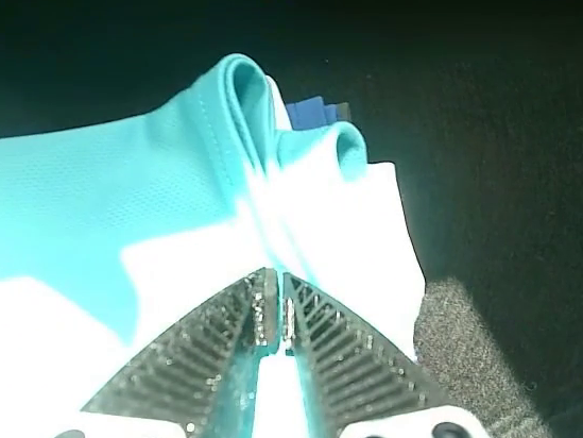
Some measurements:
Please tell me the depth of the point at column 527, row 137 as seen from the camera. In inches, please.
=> 10.2 in
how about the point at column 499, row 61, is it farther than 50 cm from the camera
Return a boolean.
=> False
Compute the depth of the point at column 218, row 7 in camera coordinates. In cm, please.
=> 24.2 cm
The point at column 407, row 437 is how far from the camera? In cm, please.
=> 7.7 cm
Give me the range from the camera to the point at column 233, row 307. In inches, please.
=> 4.6 in
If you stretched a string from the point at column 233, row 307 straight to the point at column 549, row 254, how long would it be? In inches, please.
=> 7.7 in
